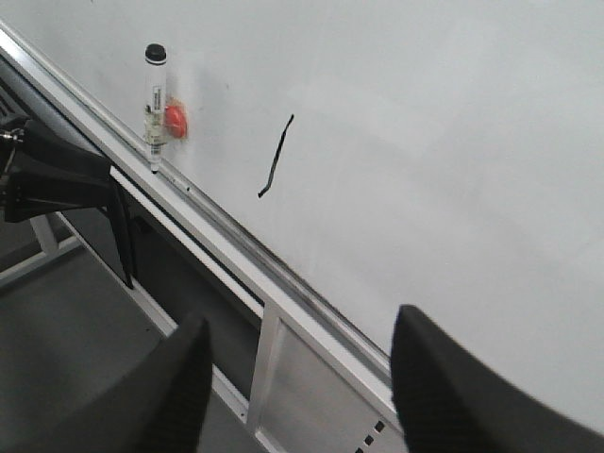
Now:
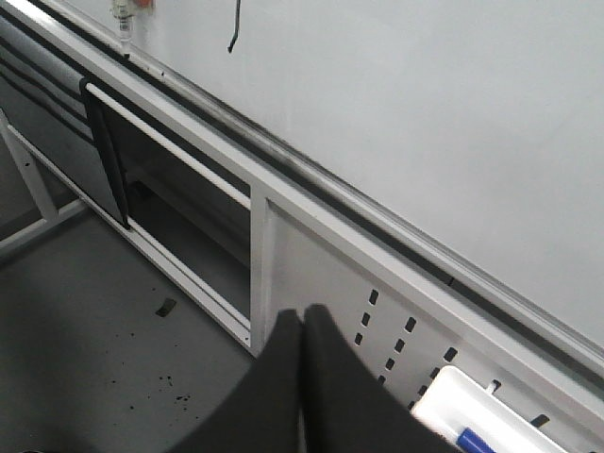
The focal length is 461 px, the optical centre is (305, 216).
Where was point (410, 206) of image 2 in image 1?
hidden
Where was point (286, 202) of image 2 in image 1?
[300, 328]
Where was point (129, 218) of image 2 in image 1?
[133, 279]
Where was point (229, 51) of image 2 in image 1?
[259, 196]
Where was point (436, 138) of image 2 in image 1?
[459, 334]
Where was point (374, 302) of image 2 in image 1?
[379, 430]
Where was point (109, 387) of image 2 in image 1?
hidden
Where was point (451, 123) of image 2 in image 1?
[476, 328]
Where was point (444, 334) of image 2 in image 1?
out of view
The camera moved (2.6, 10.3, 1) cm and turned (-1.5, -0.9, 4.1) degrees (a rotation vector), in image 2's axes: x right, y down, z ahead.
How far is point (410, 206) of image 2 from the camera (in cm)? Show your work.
In image 1: hidden, so can't triangulate
Depth ≈ 31.8 cm
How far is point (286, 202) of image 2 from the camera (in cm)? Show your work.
In image 1: (300, 328)
Lens distortion: small
Without the rotation = (300, 328) rotated by (1.5, 0.9, -4.1) degrees = (315, 315)
Disparity in y = 315 − 202 = 113 px
Pixels from centre = 315 − 216 = 99 px
Depth = (focal length × move down − pixels from centre × move ahead) / disparity = (461 × 10.3 − 99 × 1) / 113 = (4748.3 − 99) / 113 = 4649.3 / 113 = 41.1 cm
